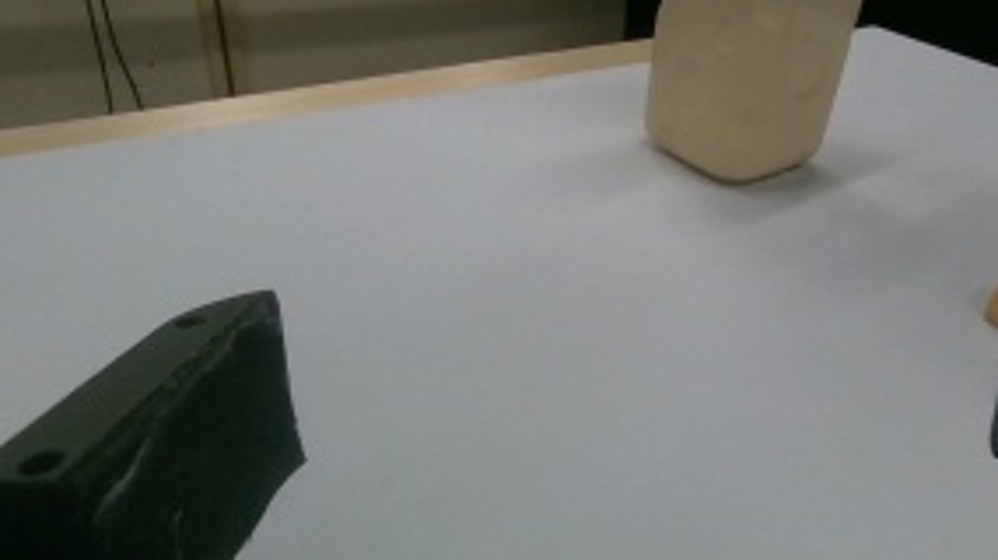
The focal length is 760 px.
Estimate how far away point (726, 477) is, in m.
0.233
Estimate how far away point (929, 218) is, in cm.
39.2
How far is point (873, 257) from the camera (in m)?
0.355
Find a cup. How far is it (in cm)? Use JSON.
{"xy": [754, 22], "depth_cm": 35.3}
